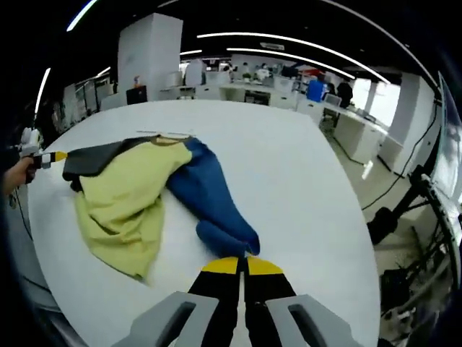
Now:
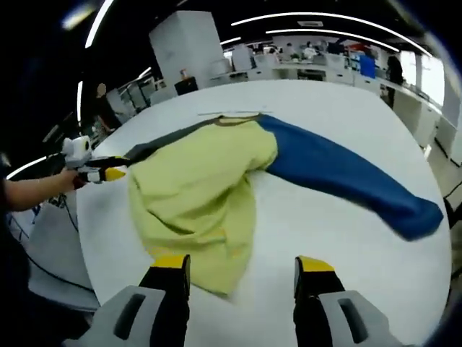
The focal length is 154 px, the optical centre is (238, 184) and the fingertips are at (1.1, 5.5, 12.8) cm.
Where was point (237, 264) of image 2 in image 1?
[149, 255]
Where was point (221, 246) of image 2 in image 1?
[138, 243]
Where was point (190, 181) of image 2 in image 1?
[122, 193]
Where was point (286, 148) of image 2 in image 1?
[194, 172]
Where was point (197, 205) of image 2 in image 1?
[124, 213]
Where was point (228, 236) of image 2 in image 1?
[143, 236]
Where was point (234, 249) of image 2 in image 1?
[147, 245]
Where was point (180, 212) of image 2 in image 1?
[113, 218]
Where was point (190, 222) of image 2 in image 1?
[118, 226]
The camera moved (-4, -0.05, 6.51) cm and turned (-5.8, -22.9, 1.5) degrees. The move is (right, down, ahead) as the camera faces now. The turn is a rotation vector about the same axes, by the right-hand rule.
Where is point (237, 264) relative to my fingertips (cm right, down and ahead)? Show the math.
Same point in image 1: (149, 255)
Lens distortion: too large to triangulate
Depth by eye ≈ 13.4 cm
Right of the camera ≈ -0.1 cm
Down from the camera ≈ 7.6 cm
From the fingertips = (right, down, depth) - fingertips = (-0.1, 7.6, 13.4) - (1.1, 5.5, 12.8) = (-1.2, 2.1, 0.6) cm
Between the fingers? no
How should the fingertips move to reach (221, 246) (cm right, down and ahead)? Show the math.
Same point in image 1: (138, 243)
Lens distortion: too large to triangulate
Depth by eye ≈ 15.0 cm
Right of the camera ≈ -1.7 cm
Down from the camera ≈ 6.4 cm
From the fingertips = (right, down, depth) - fingertips = (-1.7, 6.4, 15.0) - (1.1, 5.5, 12.8) = (-2.8, 0.9, 2.2) cm
Between the fingers? no
